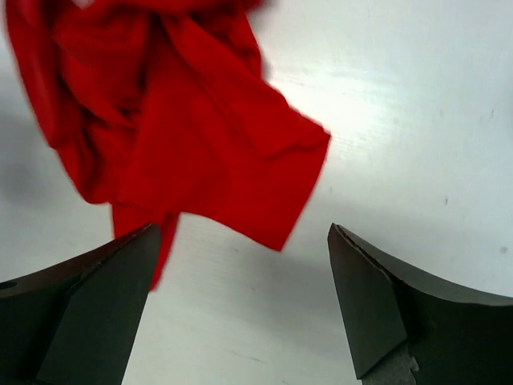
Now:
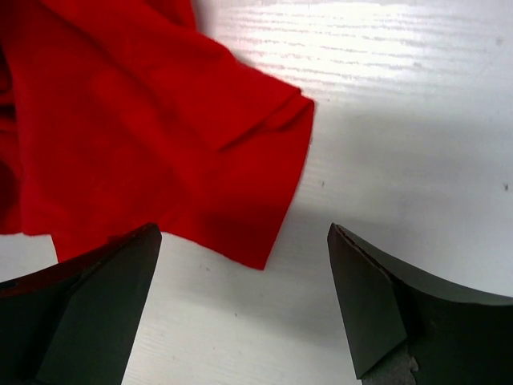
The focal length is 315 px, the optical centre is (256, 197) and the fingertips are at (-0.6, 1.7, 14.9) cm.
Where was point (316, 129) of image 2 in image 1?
[329, 154]
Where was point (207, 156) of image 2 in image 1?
[254, 162]
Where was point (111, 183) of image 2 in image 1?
[186, 173]
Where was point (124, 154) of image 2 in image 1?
[200, 155]
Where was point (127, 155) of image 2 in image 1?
[201, 156]
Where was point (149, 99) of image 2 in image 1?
[223, 120]
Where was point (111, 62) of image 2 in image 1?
[205, 94]
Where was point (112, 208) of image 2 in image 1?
[182, 192]
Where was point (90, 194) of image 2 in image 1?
[172, 179]
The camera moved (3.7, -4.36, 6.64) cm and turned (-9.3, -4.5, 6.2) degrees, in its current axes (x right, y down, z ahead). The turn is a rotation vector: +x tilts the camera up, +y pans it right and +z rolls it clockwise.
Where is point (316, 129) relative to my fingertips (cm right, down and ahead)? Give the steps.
Match in image 1: (329, 154)
Lens distortion: small
With the camera's turn undone = (329, 154) rotated by (9.3, 4.5, -6.2) degrees = (351, 89)
Disparity in y = 89 - 129 = -40 px
Pixels from centre = 89 - 197 = -108 px
Depth = (focal length · move down - pixels from centre · move ahead) / disparity = (315 · (-4.36) - (-108) · 6.64) / (-40) = (-1373.4 - (-717.12)) / (-40) = -656.28 / (-40) = 16.4 cm
Right of the camera = (x - centre x) · depth / focal length = (316 - 256) · 16.4 / 315 = 3.1 cm
Down from the camera = (y - centre y) · depth / focal length = (129 - 197) · 16.4 / 315 = -3.5 cm
Offset = (right, down, depth) - fingertips = (3.1, -3.5, 16.4) - (-0.6, 1.7, 14.9) = (3.7, -5.2, 1.5) cm
If I closed now, would that point be between the fingertips? no
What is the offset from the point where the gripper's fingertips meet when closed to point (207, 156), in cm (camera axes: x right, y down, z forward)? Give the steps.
Match in image 1: (254, 162)
Lens distortion: small
With the camera's turn undone = (254, 162) rotated by (9.3, 4.5, -6.2) degrees = (272, 108)
Disparity in x = 272 - 207 = 65 px
Pixels from centre = 272 - 256 = 16 px
Depth = (focal length · move right - pixels from centre · move ahead) / disparity = (315 · 3.7 - 16 · 6.64) / 65 = (1165.5 - 106.24) / 65 = 1059.26 / 65 = 16.3 cm
Right of the camera = (x - centre x) · depth / focal length = (207 - 256) · 16.3 / 315 = -2.5 cm
Down from the camera = (y - centre y) · depth / focal length = (156 - 197) · 16.3 / 315 = -2.1 cm
Offset = (right, down, depth) - fingertips = (-2.5, -2.1, 16.3) - (-0.6, 1.7, 14.9) = (-1.9, -3.8, 1.4) cm
If I closed now, would that point be between the fingertips? no
